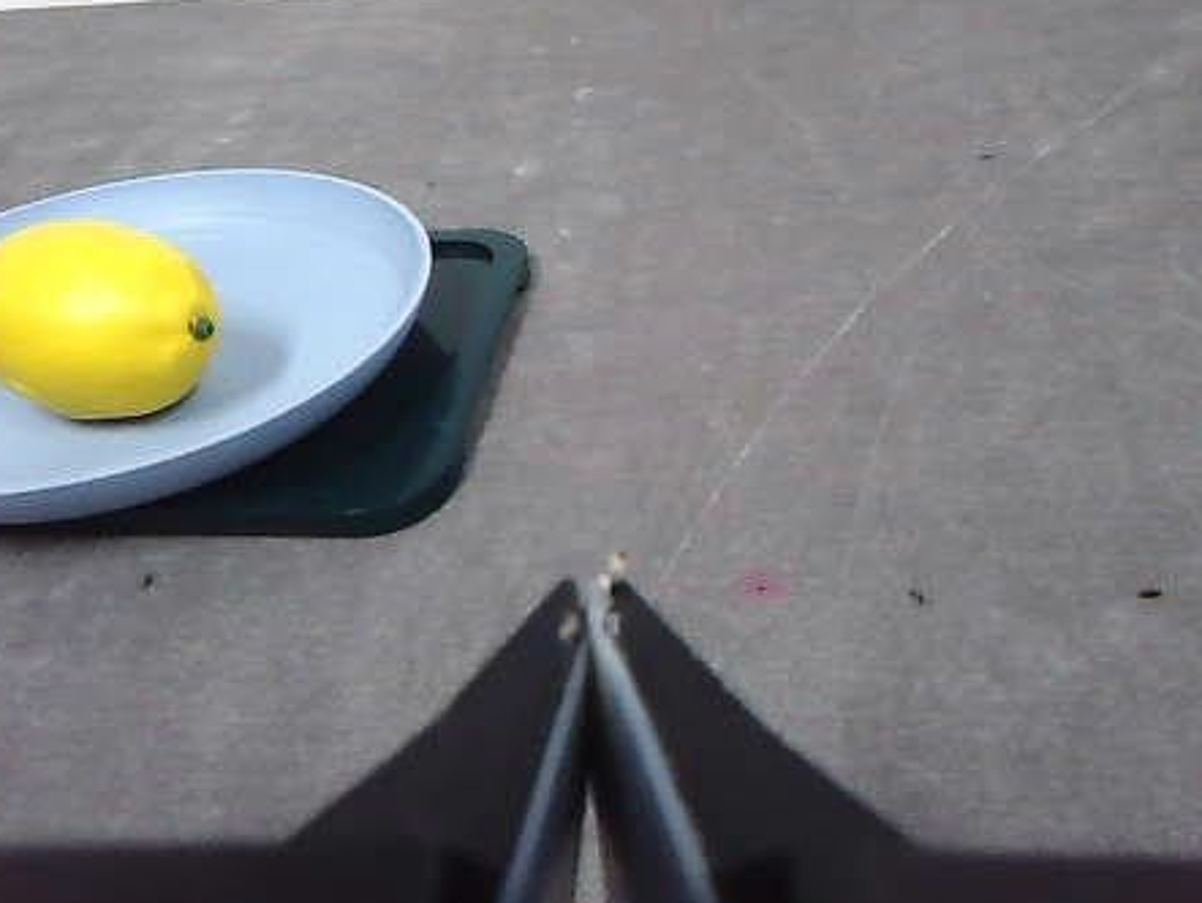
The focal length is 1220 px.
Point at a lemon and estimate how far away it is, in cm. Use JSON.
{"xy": [91, 316], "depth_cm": 33.7}
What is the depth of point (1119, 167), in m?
0.471
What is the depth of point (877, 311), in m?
0.400
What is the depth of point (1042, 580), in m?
0.294
